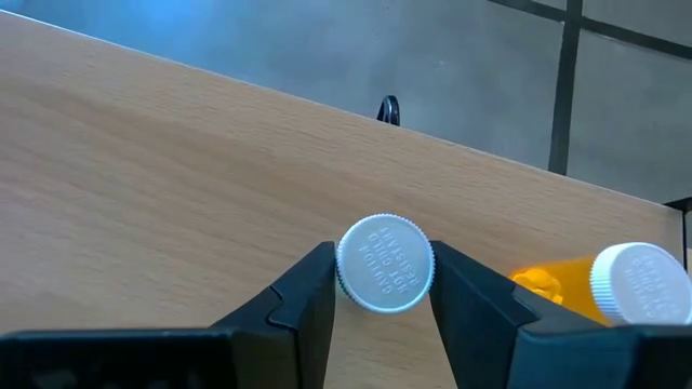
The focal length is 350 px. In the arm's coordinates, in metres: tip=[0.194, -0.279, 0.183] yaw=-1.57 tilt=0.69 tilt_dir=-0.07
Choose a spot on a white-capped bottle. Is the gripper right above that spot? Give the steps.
White-capped bottle: pixel (386, 263)
Going straight down, the gripper lands at: (387, 254)
Offset right in the picture: about -0.003 m
Offset up in the picture: about -0.005 m
Picture right, in the arm's axes = (cos(yaw), sin(yaw)) = (cos(-1.57), sin(-1.57)) = (0.001, -1.000)
Picture up, in the arm's axes = (-sin(yaw), cos(yaw)) = (1.000, 0.001)
Move = offset right * picture right + offset up * picture up = -0.003 * (0.001, -1.000) + (-0.005) * (1.000, 0.001) = (-0.005, 0.003) m
Goal = tip + move = (0.194, -0.279) + (-0.005, 0.003) = (0.189, -0.276) m
Distance to move = sqrt((-0.005)^2 + 0.003^2) = 0.006 m
Lined up (within 0.02 m)? 0.006 < 0.02, so yes
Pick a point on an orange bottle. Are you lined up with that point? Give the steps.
Orange bottle: pixel (606, 283)
Going straight down, the gripper lands at: (387, 254)
Offset right in the picture: about 0.061 m
Offset up in the picture: about -0.009 m
Picture right, in the arm's axes = (cos(yaw), sin(yaw)) = (cos(-1.57), sin(-1.57)) = (0.001, -1.000)
Picture up, in the arm's axes = (-sin(yaw), cos(yaw)) = (1.000, 0.001)
Move = offset right * picture right + offset up * picture up = 0.061 * (0.001, -1.000) + (-0.009) * (1.000, 0.001) = (-0.009, -0.061) m
Goal = tip + move = (0.194, -0.279) + (-0.009, -0.061) = (0.185, -0.340) m
Distance to move = sqrt((-0.009)^2 + (-0.061)^2) = 0.062 m
Lined up (within 0.02 m)? 0.062 >= 0.02, so no
